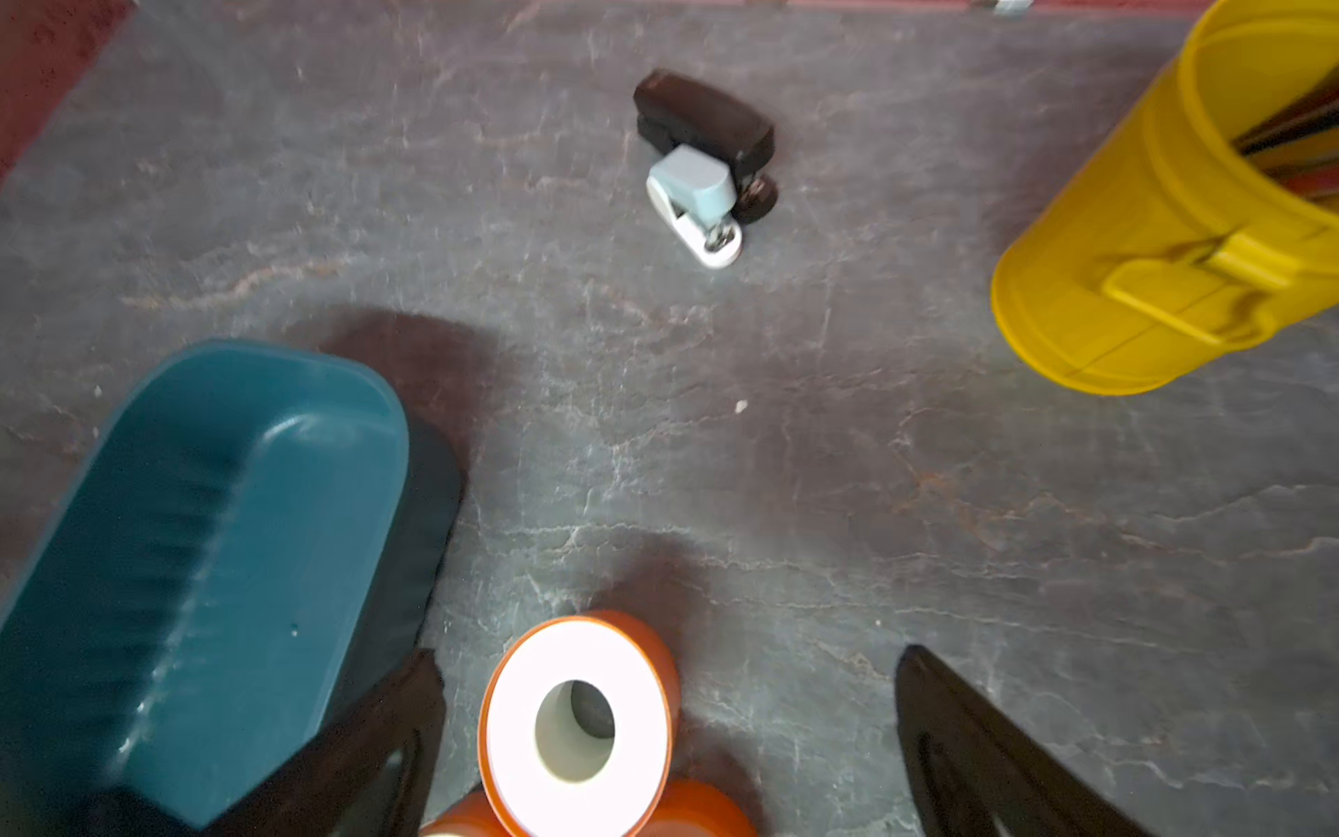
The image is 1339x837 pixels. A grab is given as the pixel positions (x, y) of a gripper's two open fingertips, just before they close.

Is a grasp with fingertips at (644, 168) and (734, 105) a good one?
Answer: Yes

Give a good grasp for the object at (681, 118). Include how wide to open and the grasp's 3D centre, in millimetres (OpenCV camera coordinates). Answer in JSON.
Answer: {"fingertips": [[653, 219], [792, 173]], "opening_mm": 82, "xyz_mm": [35, -112, 265]}

